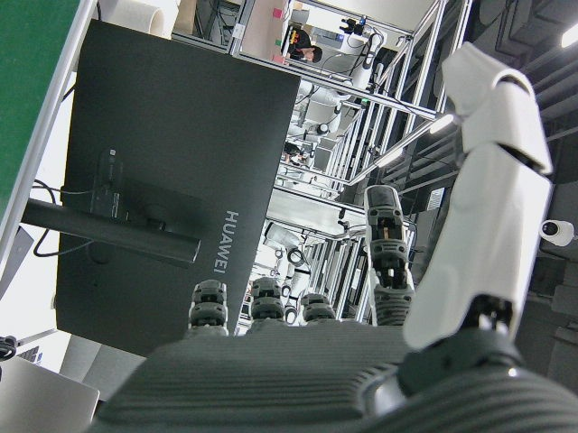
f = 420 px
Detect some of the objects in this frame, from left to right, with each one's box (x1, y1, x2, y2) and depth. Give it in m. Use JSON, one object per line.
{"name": "green board", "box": [0, 0, 85, 231], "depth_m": 0.217}
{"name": "black computer monitor", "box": [56, 22, 299, 355], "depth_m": 0.610}

